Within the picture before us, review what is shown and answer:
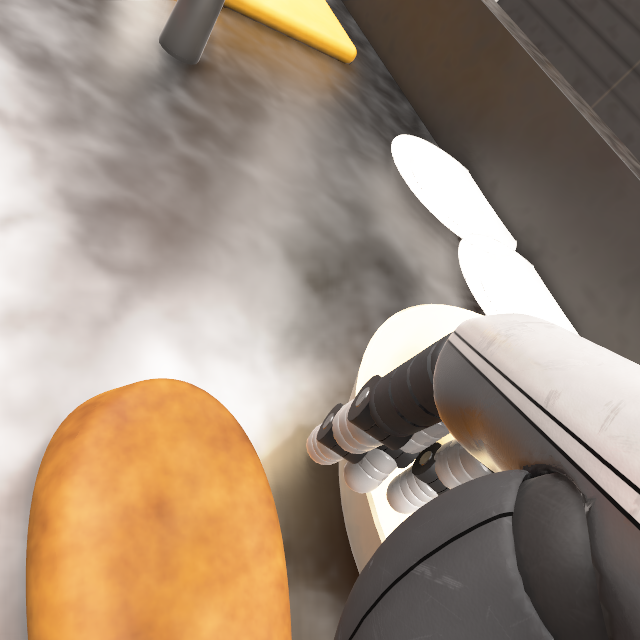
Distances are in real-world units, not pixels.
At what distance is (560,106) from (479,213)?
0.198 m

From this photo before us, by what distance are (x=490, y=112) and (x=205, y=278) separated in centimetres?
70.4

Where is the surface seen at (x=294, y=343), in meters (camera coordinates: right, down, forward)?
(-0.022, 0.021, 0.492)

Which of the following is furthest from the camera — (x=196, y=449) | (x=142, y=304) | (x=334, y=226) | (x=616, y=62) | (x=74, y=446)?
(x=616, y=62)

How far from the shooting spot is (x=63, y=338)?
0.367 metres

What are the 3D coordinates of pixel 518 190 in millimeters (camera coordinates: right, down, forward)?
(324, -211, 920)

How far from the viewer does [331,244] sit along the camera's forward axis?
626mm

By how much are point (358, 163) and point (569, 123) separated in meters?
0.342

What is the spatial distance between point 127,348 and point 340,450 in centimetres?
20.2

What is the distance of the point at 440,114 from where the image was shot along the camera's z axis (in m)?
1.049

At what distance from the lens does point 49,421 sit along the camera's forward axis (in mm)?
329

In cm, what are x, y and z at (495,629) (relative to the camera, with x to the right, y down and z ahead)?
(2.8, 5.0, 9.0)

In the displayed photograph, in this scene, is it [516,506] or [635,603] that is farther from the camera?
[516,506]

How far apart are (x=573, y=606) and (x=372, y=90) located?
1.048 metres

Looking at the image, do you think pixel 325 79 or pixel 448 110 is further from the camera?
pixel 448 110

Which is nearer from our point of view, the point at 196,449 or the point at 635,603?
the point at 635,603

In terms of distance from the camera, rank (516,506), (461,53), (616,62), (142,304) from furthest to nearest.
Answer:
(616,62)
(461,53)
(142,304)
(516,506)

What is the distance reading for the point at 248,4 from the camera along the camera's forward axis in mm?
860

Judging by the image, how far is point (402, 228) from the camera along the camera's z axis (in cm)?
75.3

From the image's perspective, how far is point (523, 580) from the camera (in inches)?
3.62

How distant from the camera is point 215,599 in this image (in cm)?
26.7

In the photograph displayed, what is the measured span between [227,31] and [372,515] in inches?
29.34

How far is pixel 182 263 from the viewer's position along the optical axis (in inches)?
18.58
